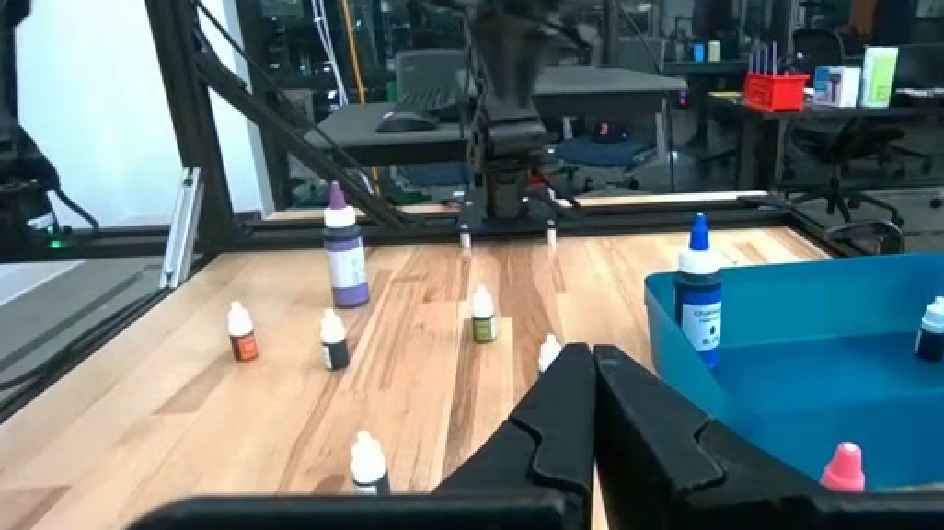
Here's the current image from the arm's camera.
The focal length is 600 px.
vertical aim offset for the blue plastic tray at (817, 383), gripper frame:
Down: 18cm
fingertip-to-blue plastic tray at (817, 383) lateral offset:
Right: 20cm
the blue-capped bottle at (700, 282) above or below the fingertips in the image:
Above
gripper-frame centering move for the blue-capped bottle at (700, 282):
Right: 11cm; down: 10cm
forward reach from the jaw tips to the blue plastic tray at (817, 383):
28cm
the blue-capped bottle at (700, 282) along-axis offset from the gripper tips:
30cm
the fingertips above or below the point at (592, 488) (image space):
Above
